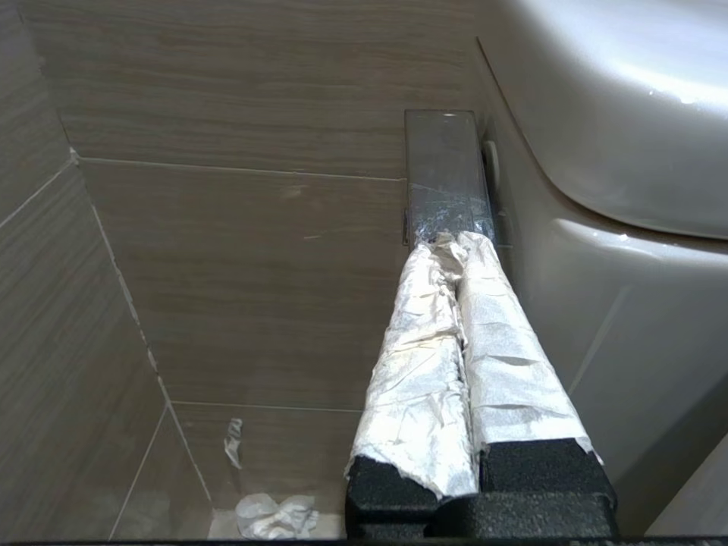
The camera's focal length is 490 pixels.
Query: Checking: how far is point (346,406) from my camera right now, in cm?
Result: 62.3 centimetres
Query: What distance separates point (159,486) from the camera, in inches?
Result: 25.3 inches
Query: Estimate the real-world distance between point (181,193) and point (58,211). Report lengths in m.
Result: 0.097 metres
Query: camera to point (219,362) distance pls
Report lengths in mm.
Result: 579 millimetres
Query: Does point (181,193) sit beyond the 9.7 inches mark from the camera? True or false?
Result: true
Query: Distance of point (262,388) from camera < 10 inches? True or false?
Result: false
